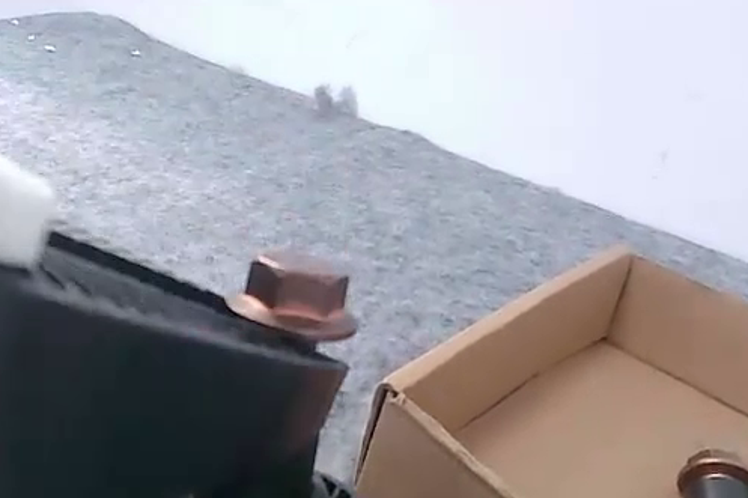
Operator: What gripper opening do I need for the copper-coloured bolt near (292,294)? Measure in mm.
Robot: It measures about 16 mm.
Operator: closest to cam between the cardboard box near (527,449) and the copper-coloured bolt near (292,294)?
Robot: The copper-coloured bolt is nearer the lens.
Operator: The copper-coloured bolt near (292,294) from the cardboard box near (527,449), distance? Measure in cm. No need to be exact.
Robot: My estimate is 15 cm.
